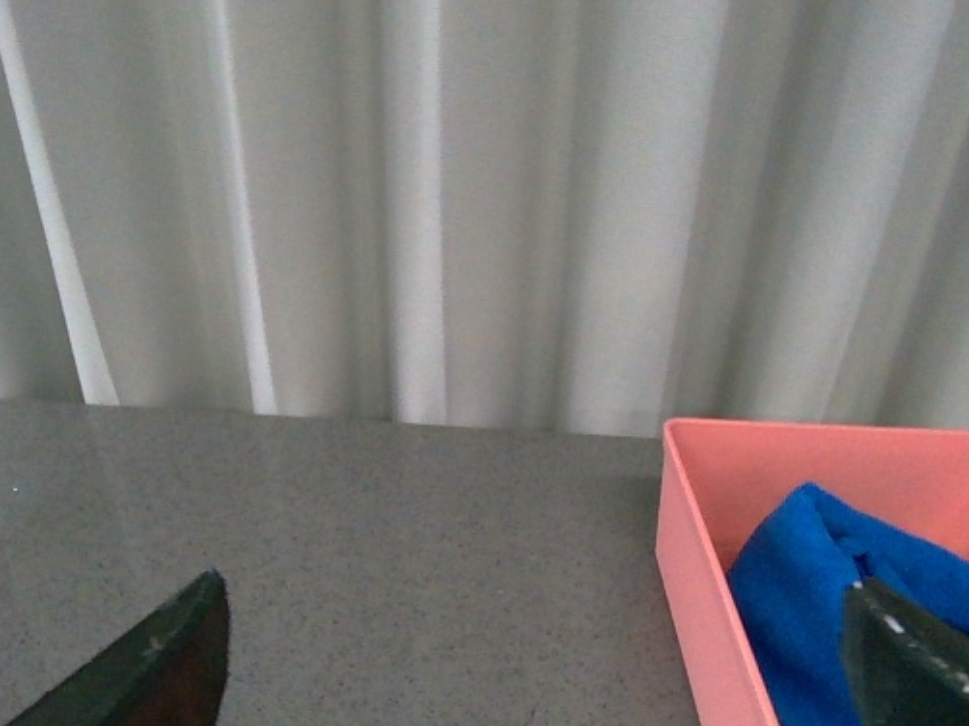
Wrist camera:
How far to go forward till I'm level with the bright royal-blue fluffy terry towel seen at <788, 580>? 9.6 in
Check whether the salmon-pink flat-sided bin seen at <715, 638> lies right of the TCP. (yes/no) yes
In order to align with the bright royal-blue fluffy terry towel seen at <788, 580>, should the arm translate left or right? right
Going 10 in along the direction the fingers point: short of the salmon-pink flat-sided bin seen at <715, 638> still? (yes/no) no
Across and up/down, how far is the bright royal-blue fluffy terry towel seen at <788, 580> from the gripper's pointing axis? right by 6.8 in and down by 8.4 in
